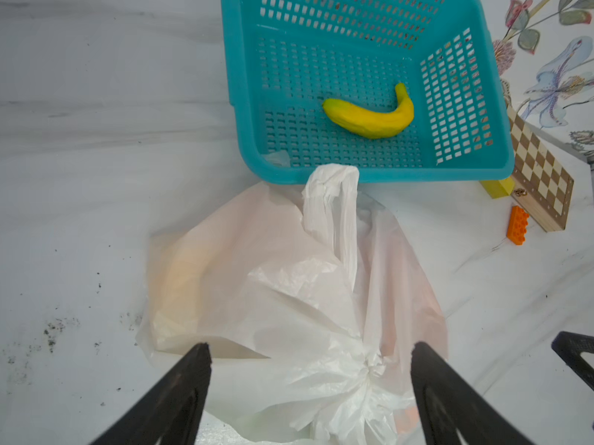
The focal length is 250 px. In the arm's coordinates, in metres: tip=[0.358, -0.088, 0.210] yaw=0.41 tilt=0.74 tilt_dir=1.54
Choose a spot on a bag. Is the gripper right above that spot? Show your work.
Bag: at (304, 294)
Going straight down, the gripper lands at: (264, 318)
Gap right in the picture ≈ 0.026 m
Gap up in the picture ≈ 0.015 m
Picture right, in the arm's axes = (cos(yaw), sin(yaw)) = (cos(0.41), sin(0.41)) = (0.917, 0.399)
Picture up, in the arm's axes = (-sin(yaw), cos(yaw)) = (-0.399, 0.917)
Move = gap right × picture right + gap up × picture up = 0.026 × (0.917, 0.399) + 0.015 × (-0.399, 0.917) = (0.018, 0.024) m
New position = tip + move = (0.358, -0.088) + (0.018, 0.024) = (0.376, -0.064) m
Length of the move = √(0.018² + 0.024²) = 0.030 m
Lined up (within 0.02 m)? 0.030 ≥ 0.02, so no
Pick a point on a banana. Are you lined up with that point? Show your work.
Banana: at (375, 125)
Going straight down, the gripper lands at: (264, 318)
Gap right in the picture ≈ 0.162 m
Gap up in the picture ≈ 0.210 m
Picture right, in the arm's axes = (cos(yaw), sin(yaw)) = (cos(0.41), sin(0.41)) = (0.917, 0.399)
Picture up, in the arm's axes = (-sin(yaw), cos(yaw)) = (-0.399, 0.917)
Move = gap right × picture right + gap up × picture up = 0.162 × (0.917, 0.399) + 0.210 × (-0.399, 0.917) = (0.065, 0.257) m
New position = tip + move = (0.358, -0.088) + (0.065, 0.257) = (0.423, 0.169) m
Length of the move = √(0.065² + 0.257²) = 0.265 m
Lined up (within 0.02 m)? 0.265 ≥ 0.02, so no
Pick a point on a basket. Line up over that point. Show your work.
Basket: at (309, 51)
Going straight down, the gripper lands at: (264, 318)
Gap right in the picture ≈ 0.076 m
Gap up in the picture ≈ 0.315 m
Picture right, in the arm's axes = (cos(yaw), sin(yaw)) = (cos(0.41), sin(0.41)) = (0.917, 0.399)
Picture up, in the arm's axes = (-sin(yaw), cos(yaw)) = (-0.399, 0.917)
Move = gap right × picture right + gap up × picture up = 0.076 × (0.917, 0.399) + 0.315 × (-0.399, 0.917) = (-0.056, 0.319) m
New position = tip + move = (0.358, -0.088) + (-0.056, 0.319) = (0.302, 0.231) m
Length of the move = √((-0.056)² + 0.319²) = 0.324 m
Lined up before the move (within 0.02 m)? 0.324 ≥ 0.02, so no
